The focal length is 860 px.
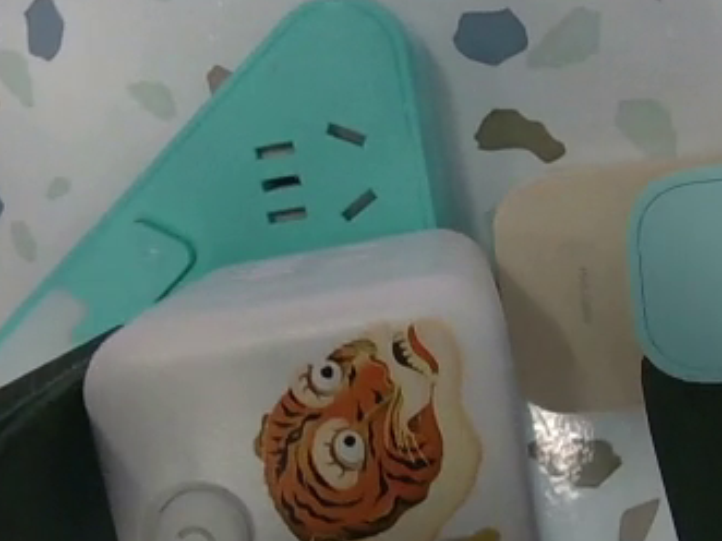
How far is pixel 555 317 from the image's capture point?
0.520 ft

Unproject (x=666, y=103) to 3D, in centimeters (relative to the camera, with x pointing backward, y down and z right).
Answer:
(-17.1, -3.4, 6.2)

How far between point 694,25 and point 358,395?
109mm

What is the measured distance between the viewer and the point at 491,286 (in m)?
0.117

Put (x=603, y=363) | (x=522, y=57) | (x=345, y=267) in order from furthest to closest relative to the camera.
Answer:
(x=522, y=57)
(x=603, y=363)
(x=345, y=267)

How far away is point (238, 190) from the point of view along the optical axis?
0.168 metres

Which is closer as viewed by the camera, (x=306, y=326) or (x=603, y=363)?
(x=306, y=326)

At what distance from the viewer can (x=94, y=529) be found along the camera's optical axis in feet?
0.408

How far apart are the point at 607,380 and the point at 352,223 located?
0.056 meters

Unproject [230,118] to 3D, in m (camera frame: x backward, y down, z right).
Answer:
(-0.166, -0.029, -0.025)

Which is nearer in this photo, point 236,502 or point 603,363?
point 236,502

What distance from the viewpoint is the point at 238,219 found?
169 mm

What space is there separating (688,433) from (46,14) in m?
0.182

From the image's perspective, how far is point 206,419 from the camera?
114 millimetres

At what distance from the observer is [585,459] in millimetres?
192

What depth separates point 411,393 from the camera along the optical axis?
109 millimetres

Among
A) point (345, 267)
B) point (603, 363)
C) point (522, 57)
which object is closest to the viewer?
point (345, 267)

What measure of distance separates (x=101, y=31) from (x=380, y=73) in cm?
8.9

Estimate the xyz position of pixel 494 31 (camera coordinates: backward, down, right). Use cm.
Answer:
(-18.0, -5.1, 2.8)

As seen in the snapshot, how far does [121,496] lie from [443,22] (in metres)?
0.118

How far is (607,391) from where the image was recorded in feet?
0.520

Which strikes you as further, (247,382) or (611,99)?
(611,99)
